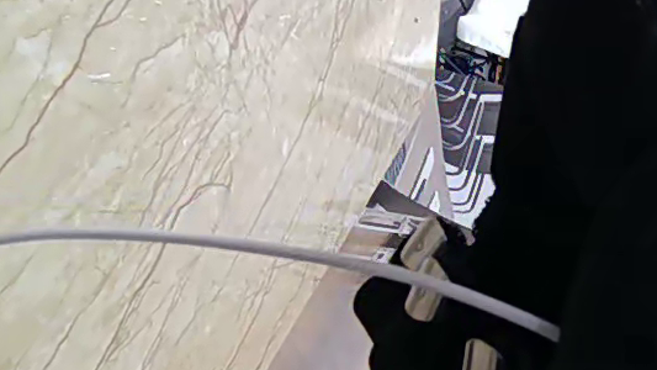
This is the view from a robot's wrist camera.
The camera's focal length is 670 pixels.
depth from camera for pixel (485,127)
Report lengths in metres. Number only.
1.201
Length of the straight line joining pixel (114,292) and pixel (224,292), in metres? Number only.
0.130
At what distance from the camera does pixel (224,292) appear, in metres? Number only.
0.506
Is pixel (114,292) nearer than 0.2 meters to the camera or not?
no
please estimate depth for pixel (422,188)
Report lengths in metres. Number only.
1.102
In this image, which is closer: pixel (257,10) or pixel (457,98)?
pixel (257,10)
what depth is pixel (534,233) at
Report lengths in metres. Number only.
0.147
